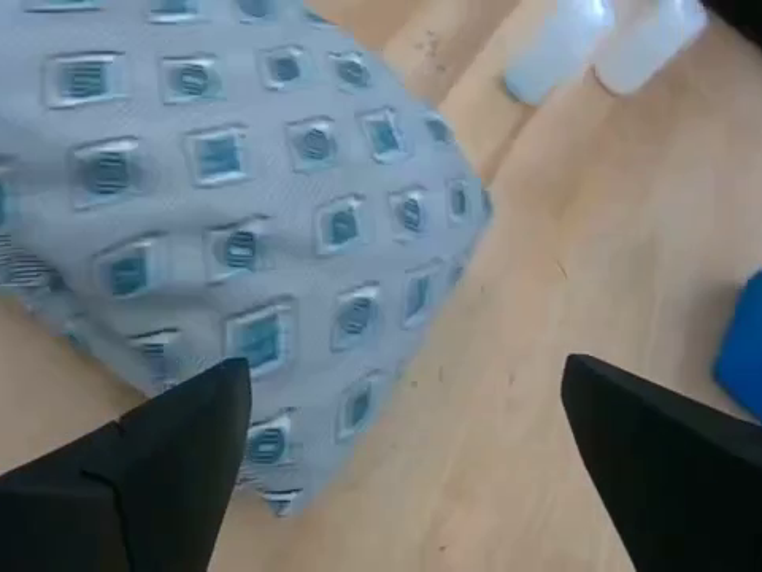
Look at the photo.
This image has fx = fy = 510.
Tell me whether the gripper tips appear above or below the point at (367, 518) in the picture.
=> Above.
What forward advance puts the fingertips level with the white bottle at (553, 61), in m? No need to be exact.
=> Around 0.23 m.
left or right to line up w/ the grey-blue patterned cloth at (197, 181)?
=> Left.
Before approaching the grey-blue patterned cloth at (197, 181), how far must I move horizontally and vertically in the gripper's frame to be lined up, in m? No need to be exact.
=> Left: 0.06 m; up: 0.03 m.
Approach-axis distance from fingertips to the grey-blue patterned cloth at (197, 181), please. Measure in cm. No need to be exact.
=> Around 6 cm.
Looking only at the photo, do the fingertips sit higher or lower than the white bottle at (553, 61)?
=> Lower.
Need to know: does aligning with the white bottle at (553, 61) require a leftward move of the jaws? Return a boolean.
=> False
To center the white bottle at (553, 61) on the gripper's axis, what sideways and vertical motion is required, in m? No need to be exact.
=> Right: 0.10 m; up: 0.08 m.
